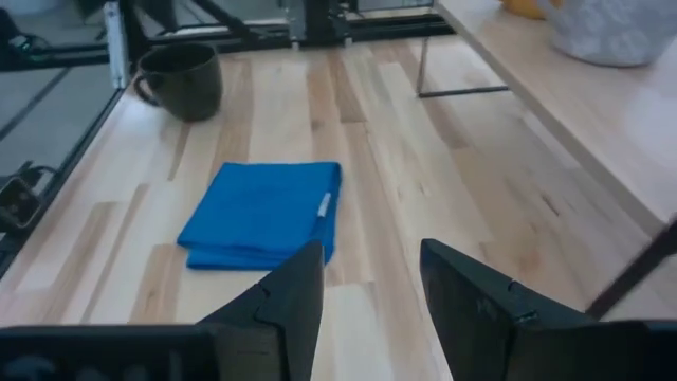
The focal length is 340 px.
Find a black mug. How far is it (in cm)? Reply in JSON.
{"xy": [181, 78], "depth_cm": 45.7}
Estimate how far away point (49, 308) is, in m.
0.31
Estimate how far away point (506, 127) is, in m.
0.48
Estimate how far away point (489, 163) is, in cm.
43.2
